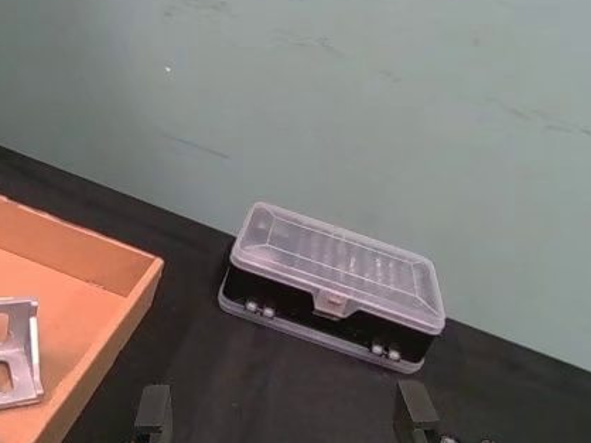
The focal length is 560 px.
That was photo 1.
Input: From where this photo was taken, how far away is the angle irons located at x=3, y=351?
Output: Somewhere near 0.293m.
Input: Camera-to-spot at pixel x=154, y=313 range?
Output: It's roughly 0.372m from the lens.
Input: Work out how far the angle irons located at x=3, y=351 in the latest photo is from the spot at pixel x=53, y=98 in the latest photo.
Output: ~0.556m
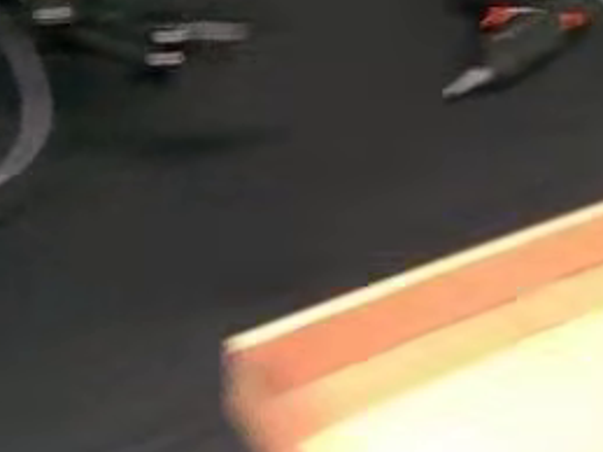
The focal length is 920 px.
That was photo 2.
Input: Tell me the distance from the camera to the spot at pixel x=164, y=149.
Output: 0.442m or so.
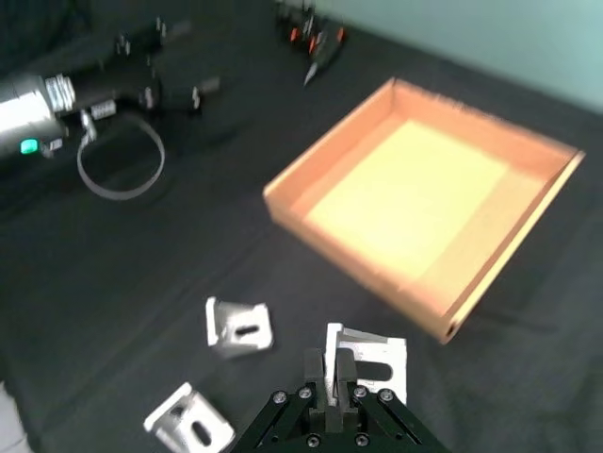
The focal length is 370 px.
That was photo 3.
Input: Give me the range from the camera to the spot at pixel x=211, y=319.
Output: Depth: 0.278m.
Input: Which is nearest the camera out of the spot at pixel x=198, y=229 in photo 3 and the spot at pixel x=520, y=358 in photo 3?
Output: That would be the spot at pixel x=520, y=358 in photo 3.
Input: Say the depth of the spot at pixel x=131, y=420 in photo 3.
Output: About 0.284m.
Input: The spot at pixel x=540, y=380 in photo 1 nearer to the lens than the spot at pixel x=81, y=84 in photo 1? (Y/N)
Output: Y
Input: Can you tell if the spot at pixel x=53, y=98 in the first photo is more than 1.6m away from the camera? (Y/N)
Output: N
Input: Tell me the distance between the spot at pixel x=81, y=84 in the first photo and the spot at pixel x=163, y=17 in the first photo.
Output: Straight line: 0.156m.
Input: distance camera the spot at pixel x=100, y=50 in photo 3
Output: Its depth is about 0.631m.
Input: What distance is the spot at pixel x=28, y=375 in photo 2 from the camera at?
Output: I'd say 0.352m.
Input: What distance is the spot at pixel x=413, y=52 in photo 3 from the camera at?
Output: The depth is 0.502m.
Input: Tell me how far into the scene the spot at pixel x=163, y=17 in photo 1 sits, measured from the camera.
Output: I'd estimate 0.683m.
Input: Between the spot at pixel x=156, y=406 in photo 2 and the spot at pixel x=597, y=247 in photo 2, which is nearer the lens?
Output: The spot at pixel x=156, y=406 in photo 2 is closer to the camera.
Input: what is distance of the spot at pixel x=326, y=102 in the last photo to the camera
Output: I'd say 0.468m.
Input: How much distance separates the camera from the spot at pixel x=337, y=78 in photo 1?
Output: The camera is 0.680m from the spot at pixel x=337, y=78 in photo 1.
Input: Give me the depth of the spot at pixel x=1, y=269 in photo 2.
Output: Around 0.385m.
